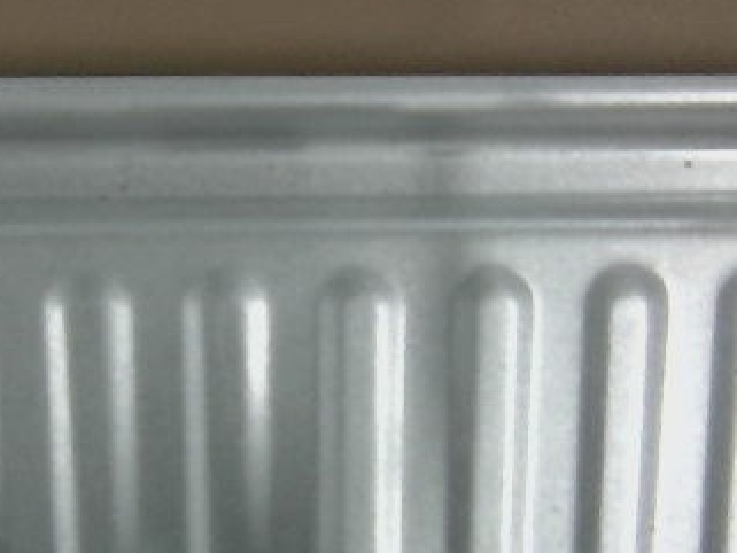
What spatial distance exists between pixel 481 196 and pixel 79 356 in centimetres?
6.4

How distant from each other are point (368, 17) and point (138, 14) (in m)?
0.033

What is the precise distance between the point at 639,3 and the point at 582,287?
0.139 feet

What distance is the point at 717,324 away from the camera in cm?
16.9

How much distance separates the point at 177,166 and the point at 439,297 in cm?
4.3

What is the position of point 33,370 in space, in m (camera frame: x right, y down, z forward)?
(-0.050, 0.014, 0.155)

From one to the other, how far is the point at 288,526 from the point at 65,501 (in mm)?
34

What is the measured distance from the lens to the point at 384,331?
16.2 centimetres

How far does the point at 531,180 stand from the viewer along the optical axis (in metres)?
0.163

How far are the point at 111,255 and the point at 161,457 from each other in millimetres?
31

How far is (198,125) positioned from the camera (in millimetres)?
151

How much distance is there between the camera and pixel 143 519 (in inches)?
6.24

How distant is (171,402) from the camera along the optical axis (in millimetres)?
158

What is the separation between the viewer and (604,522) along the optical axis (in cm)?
16.9

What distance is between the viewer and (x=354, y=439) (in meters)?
0.162

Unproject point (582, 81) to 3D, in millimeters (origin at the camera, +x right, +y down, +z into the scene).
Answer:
(29, -26, 152)

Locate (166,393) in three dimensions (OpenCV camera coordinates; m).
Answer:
(-0.030, 0.017, 0.158)

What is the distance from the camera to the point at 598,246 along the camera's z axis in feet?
0.542
